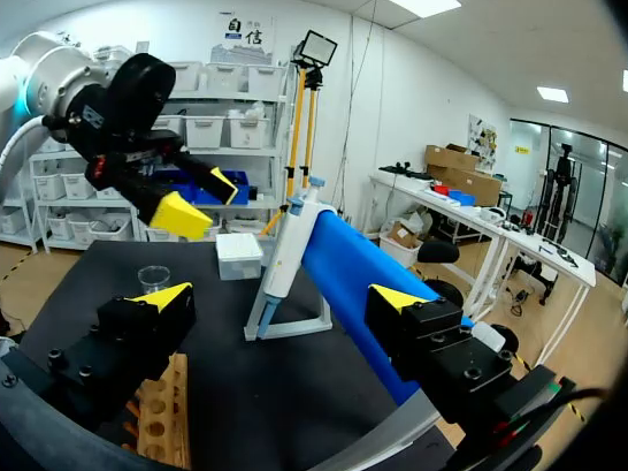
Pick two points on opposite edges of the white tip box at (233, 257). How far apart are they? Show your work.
Physical size ~ 10.2 cm
Edge pixels: (217, 257), (261, 257)
Size in the image = 261 - 217 = 44 px
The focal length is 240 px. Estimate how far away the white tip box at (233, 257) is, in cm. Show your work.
Distance = focal length * physical size / size in the image = 240 * 10.2 / 44 = 55.6 cm
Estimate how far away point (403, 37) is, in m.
2.324
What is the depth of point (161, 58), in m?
1.812
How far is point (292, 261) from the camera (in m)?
0.265
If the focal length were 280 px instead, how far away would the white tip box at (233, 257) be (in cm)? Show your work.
Distance = focal length * physical size / size in the image = 280 * 10.2 / 44 = 64.9 cm
